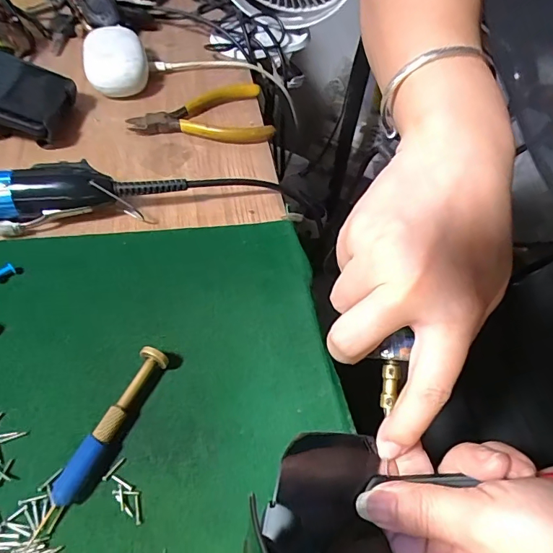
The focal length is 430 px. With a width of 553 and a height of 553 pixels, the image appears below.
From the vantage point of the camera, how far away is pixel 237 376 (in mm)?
237

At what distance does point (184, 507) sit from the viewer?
19.8cm

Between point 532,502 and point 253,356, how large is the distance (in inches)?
5.62

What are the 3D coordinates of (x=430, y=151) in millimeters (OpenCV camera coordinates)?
(70, -57, 194)

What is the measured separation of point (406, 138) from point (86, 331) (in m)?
0.203

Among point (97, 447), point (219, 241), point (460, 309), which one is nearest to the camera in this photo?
point (460, 309)

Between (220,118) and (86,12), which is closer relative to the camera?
(220,118)

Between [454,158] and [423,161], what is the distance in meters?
0.013

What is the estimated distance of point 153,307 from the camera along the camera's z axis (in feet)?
0.859

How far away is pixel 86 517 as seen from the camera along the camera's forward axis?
192mm

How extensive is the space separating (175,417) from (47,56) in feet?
1.341

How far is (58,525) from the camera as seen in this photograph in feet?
0.621

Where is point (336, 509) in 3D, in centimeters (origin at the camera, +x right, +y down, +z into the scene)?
(2.7, 10.5, 19.4)

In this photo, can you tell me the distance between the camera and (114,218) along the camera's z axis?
0.997ft

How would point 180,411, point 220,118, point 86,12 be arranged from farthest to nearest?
point 86,12, point 220,118, point 180,411

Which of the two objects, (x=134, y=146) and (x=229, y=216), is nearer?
(x=229, y=216)

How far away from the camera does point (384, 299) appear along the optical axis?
178 mm

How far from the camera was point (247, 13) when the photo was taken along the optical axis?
0.475 metres

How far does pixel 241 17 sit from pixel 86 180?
0.308 m

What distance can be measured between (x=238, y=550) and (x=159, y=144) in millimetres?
298

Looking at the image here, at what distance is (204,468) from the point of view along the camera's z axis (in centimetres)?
20.9

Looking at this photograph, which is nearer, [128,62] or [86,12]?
[128,62]

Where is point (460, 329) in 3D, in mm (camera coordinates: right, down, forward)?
(75, 22, 176)
